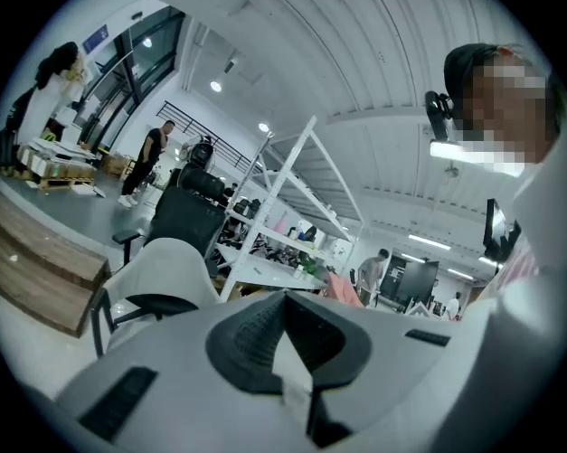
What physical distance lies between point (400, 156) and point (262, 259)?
8.467 ft

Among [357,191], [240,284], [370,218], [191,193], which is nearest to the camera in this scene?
[191,193]

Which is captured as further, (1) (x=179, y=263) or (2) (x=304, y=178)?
(2) (x=304, y=178)

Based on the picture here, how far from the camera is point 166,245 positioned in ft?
1.594

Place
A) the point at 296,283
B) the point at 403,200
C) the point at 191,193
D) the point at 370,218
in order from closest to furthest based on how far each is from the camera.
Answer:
the point at 191,193
the point at 296,283
the point at 403,200
the point at 370,218

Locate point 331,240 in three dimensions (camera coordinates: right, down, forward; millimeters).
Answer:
(927, 264, 2532)

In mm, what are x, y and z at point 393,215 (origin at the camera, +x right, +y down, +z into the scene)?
(3209, -312, 3303)

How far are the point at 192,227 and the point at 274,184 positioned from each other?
2.313 feet

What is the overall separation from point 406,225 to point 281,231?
175.29 inches

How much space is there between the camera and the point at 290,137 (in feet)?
3.626

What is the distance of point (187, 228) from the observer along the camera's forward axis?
90.9 centimetres

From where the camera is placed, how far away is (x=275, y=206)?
5.684m

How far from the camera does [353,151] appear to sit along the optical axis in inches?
82.07

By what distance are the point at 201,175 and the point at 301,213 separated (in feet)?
4.528

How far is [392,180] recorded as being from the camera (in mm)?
2184

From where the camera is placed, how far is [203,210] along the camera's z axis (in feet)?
3.207

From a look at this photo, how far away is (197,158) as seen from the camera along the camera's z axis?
61.49 inches

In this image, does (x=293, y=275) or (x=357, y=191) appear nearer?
(x=293, y=275)

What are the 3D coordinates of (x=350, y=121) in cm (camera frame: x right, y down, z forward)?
(86.1, -135.1, 137.6)

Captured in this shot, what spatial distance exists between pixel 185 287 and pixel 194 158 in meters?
1.753

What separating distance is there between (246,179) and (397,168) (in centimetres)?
249.0

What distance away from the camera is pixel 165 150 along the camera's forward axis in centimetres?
421.6

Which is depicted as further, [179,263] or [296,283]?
[296,283]
